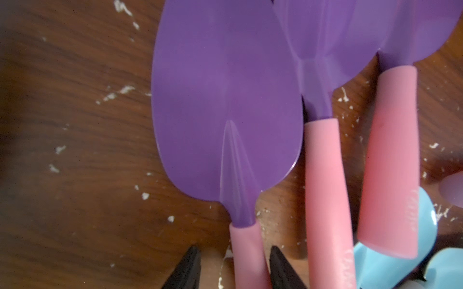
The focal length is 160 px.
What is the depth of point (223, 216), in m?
0.10
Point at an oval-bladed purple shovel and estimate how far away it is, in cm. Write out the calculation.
Position in the image: (225, 100)
Endpoints: (157, 144), (301, 144)
Span in the image = 301 - 157 = 144 px
Physical span: about 7.8 cm
Distance from the camera = focal length * physical span / span in the image = 160 * 7.8 / 144 = 8.7 cm
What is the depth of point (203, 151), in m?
0.09
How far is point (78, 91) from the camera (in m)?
0.07
